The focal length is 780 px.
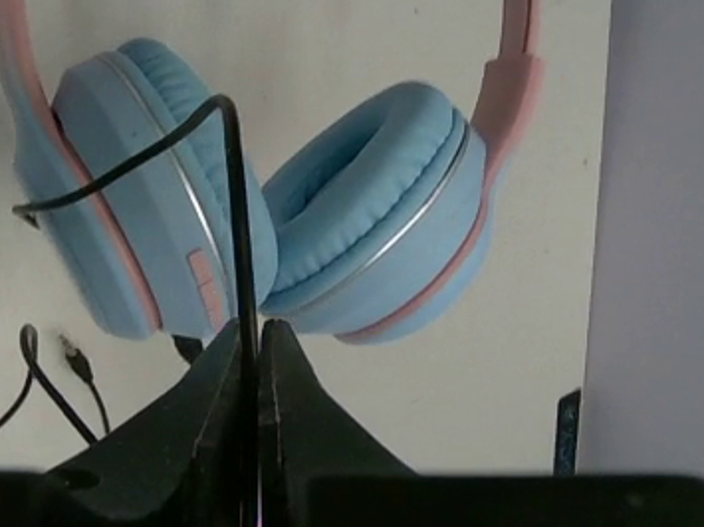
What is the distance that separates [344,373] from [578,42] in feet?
1.015

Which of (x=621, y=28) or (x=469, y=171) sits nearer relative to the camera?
(x=469, y=171)

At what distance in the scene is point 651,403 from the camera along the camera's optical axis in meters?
0.684

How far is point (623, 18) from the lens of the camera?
62.2 centimetres

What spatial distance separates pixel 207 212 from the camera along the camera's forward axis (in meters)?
0.199

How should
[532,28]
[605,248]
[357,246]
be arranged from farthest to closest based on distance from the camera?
[605,248] → [532,28] → [357,246]

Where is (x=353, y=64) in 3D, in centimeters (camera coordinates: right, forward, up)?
(0.1, 46.2, 11.9)

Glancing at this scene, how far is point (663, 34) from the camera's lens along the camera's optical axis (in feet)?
1.976

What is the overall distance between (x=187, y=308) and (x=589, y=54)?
0.496 meters

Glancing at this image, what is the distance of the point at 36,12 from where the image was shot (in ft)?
1.100

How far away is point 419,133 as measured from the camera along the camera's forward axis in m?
0.235

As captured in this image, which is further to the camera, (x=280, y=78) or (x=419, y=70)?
(x=419, y=70)

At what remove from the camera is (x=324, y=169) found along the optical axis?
0.820 ft

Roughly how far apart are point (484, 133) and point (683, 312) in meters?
0.445

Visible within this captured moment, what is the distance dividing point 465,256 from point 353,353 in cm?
28.5

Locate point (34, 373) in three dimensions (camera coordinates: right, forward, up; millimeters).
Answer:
(-158, 375, -55)

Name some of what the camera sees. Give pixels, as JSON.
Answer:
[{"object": "cable", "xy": [238, 210]}]

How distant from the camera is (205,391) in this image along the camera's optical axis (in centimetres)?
9.7
